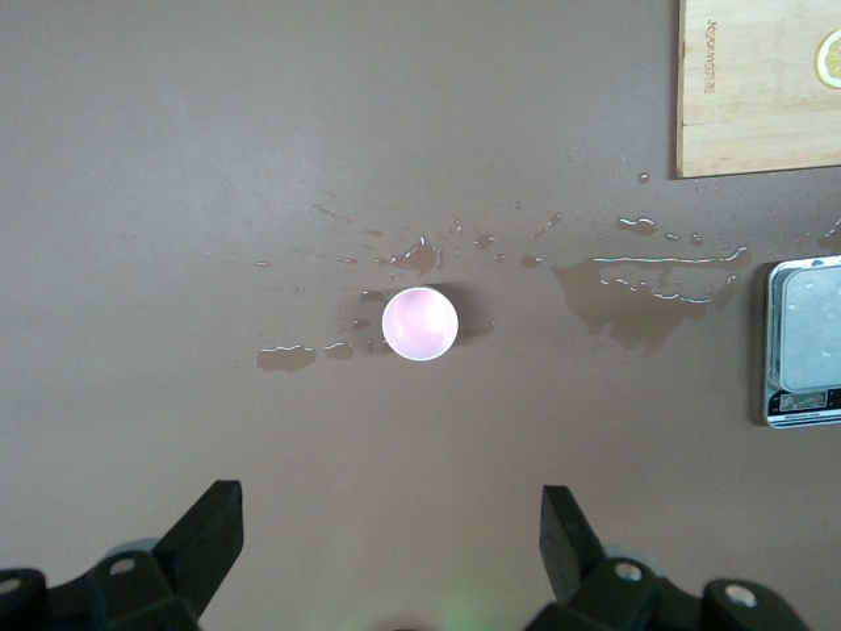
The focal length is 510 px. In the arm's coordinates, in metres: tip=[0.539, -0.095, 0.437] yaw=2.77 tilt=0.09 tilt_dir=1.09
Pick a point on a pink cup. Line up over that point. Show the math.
Pink cup: pixel (418, 318)
Where the gripper would land: (418, 313)
Offset right in the image ~ -0.001 m
Offset up in the image ~ -0.007 m
Image right, in the arm's axes = (cos(yaw), sin(yaw)) = (cos(2.77), sin(2.77)) = (-0.932, 0.363)
Image up, in the arm's axes = (-sin(yaw), cos(yaw)) = (-0.363, -0.932)
Move = offset right * image right + offset up * image up = -0.001 * (-0.932, 0.363) + (-0.007) * (-0.363, -0.932) = (0.003, 0.006) m
Goal = tip + move = (0.539, -0.095) + (0.003, 0.006) = (0.542, -0.089) m
Distance to move = sqrt(0.003**2 + 0.006**2) = 0.007 m
Lined up before moving (within 0.02 m)? 0.007 < 0.02, so yes
